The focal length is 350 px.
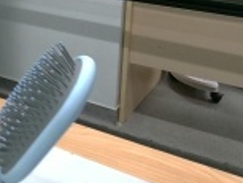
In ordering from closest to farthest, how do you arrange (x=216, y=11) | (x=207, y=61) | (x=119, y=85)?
(x=216, y=11), (x=207, y=61), (x=119, y=85)

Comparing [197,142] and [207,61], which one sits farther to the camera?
[197,142]

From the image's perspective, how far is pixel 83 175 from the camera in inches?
16.94

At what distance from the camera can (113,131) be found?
5.420 feet

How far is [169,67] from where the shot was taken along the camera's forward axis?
150.8cm

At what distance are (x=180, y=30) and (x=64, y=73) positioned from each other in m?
1.230

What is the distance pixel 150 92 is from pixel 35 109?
1799mm

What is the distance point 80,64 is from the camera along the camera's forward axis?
0.784ft

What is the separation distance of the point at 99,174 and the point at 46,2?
1.291 metres

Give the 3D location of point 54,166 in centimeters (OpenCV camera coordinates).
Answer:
(-8.7, 9.6, 44.2)

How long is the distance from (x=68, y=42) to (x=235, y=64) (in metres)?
0.743

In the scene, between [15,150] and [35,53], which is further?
[35,53]

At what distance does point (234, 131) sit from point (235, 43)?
54.8cm

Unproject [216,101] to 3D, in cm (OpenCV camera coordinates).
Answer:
(52.9, 5.3, 196.8)

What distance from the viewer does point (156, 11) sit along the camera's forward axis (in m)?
1.418

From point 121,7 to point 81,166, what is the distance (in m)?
1.098

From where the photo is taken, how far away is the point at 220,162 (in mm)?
1501

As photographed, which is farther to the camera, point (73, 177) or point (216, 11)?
point (216, 11)

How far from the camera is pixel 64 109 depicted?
8.87 inches

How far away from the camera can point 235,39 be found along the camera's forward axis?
133.7 cm

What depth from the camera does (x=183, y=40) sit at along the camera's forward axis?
1426 mm

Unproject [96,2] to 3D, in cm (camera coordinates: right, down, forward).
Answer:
(-11.1, -38.4, 148.0)

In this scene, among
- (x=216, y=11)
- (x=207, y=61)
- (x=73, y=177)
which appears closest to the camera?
(x=73, y=177)
